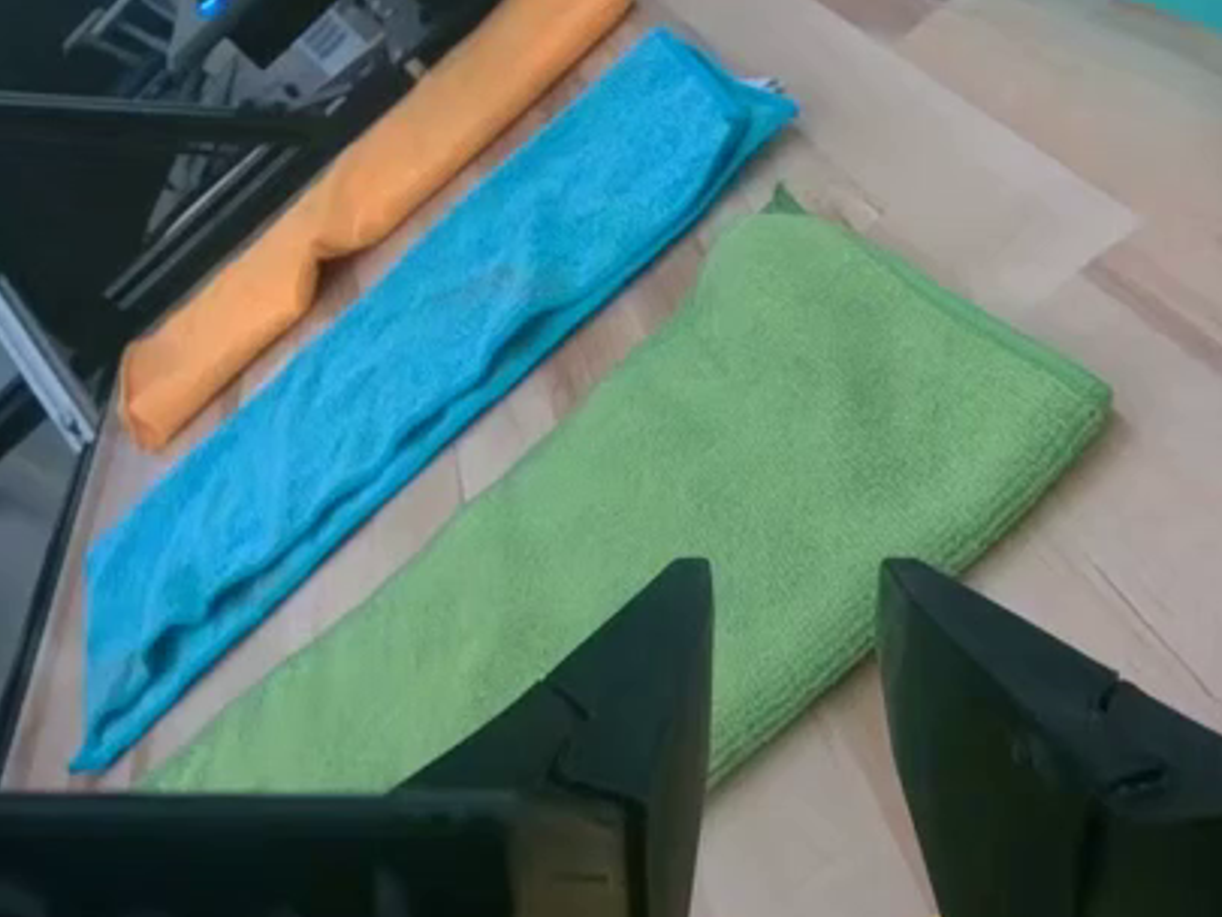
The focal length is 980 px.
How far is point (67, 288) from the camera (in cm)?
72.7
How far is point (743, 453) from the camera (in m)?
0.278
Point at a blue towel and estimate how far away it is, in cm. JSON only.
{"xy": [614, 179], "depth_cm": 42.0}
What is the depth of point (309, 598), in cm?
37.7
